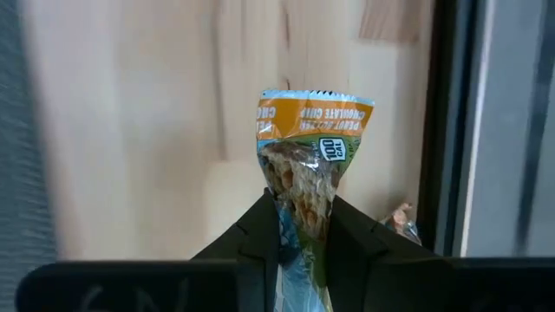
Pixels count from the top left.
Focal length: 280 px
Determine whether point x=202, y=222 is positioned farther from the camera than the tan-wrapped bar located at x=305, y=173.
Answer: yes
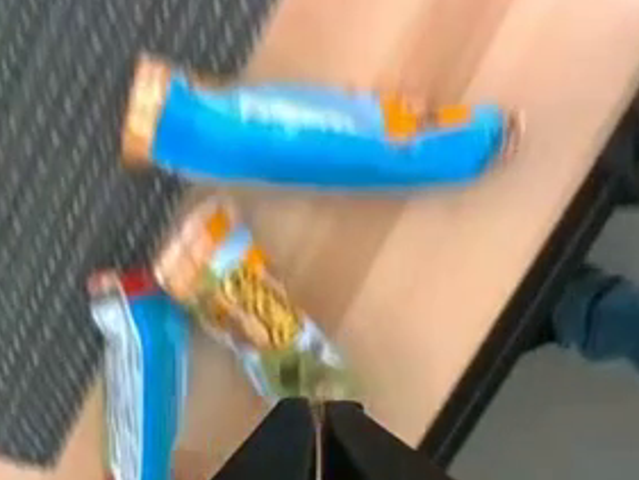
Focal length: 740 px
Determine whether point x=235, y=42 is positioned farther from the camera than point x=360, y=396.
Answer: no
